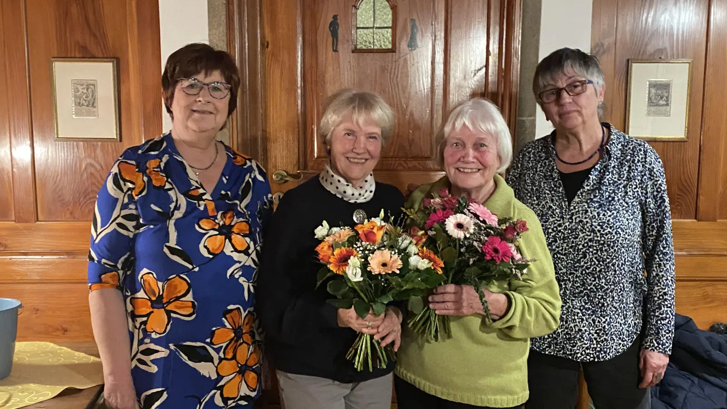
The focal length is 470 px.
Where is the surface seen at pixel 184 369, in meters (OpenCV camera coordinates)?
(-0.49, 0.45, 1.30)

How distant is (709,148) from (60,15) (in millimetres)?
3042

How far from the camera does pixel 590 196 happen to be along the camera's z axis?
148 cm

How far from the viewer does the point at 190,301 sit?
51.0 inches

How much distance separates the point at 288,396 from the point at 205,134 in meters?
0.79

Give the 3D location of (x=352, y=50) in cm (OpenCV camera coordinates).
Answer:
(-5, -70, 215)

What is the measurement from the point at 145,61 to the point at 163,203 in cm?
115

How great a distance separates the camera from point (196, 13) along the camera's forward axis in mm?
2061

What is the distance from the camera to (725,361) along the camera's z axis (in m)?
1.93

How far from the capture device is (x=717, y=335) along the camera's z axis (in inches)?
82.7

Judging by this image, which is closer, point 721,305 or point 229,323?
point 229,323

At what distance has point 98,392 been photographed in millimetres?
1307

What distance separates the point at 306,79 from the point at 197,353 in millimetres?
1324

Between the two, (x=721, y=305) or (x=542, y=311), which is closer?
(x=542, y=311)

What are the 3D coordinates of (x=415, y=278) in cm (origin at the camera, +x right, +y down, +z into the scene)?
(13, 18, 115)

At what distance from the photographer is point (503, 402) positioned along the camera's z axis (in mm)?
1324

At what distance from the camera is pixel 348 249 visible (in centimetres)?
115

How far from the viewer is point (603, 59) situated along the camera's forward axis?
7.04 ft

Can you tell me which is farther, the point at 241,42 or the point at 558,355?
the point at 241,42

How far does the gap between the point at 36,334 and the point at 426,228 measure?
2.14 metres

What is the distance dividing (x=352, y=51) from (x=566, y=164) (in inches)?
42.6
